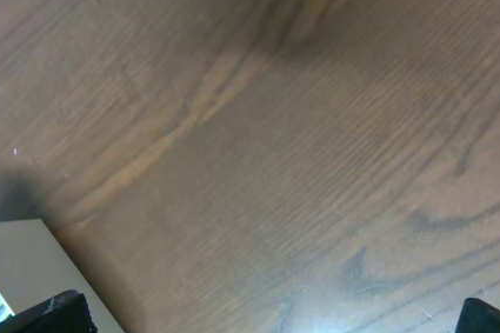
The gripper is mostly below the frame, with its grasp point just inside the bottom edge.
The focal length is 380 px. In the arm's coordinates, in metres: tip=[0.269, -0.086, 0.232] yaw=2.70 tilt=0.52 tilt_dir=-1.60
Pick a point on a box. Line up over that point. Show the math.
Box: at (8, 252)
Spot straight below the gripper: (332, 239)
Error right in the picture ≈ -0.278 m
Error up in the picture ≈ -0.014 m
Picture right, in the arm's axes = (cos(yaw), sin(yaw)) = (cos(2.70), sin(2.70)) = (-0.904, 0.427)
Picture up, in the arm's axes = (-sin(yaw), cos(yaw)) = (-0.427, -0.904)
Move = error right × picture right + error up × picture up = -0.278 × (-0.904, 0.427) + (-0.014) × (-0.427, -0.904) = (0.257, -0.106) m
Goal = tip + move = (0.269, -0.086) + (0.257, -0.106) = (0.526, -0.192) m
Distance to move = √(0.257² + (-0.106)²) = 0.278 m
Already lined up (within 0.02 m)? 0.278 ≥ 0.02, so no
